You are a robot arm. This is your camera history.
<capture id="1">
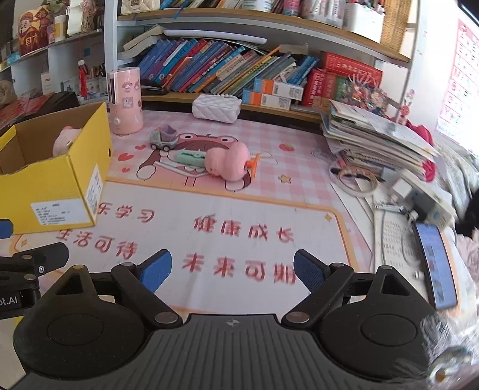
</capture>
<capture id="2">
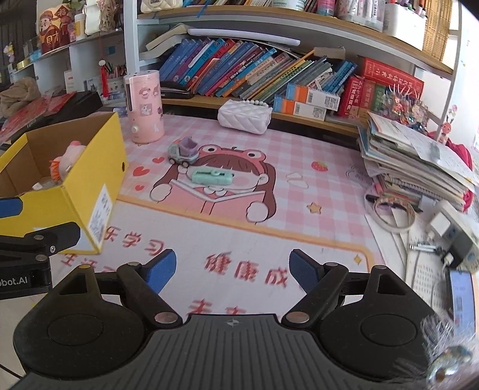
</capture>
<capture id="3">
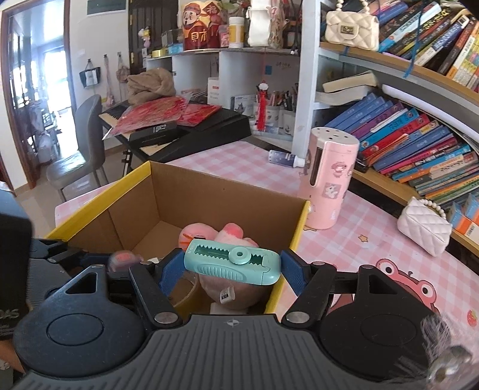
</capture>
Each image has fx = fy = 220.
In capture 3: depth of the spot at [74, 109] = 185 cm
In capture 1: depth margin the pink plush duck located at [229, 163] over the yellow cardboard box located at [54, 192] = 14 cm
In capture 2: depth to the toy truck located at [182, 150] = 40 cm
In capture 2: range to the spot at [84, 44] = 64 cm
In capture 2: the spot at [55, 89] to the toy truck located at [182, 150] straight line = 107 cm
